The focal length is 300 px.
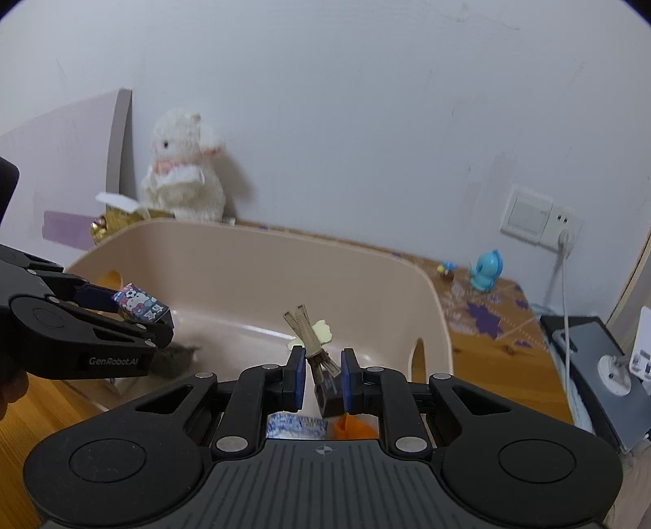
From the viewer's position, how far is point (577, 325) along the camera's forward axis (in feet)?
1.500

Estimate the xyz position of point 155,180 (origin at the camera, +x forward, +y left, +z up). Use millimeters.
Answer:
(440, 286, 181)

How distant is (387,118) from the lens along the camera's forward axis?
0.434 metres

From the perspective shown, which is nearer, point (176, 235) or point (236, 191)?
point (176, 235)

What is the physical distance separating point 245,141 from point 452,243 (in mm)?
422

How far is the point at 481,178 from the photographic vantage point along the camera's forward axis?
445mm

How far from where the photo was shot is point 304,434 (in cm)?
21.4

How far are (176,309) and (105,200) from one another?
24.6cm

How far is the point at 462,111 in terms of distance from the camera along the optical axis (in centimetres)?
39.5

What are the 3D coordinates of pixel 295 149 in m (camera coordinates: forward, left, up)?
(0.497, 0.050, 0.241)

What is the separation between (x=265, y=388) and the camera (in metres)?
0.089

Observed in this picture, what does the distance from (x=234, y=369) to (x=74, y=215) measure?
65.6 centimetres

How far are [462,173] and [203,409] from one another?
51.3cm

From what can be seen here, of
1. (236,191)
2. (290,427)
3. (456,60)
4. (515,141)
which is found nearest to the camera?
(290,427)

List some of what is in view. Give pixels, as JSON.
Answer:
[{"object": "tan clip", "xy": [311, 338]}]

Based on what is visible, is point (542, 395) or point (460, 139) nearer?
point (542, 395)

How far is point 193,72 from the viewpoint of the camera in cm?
44.1

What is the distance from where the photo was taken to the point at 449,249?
0.527 meters
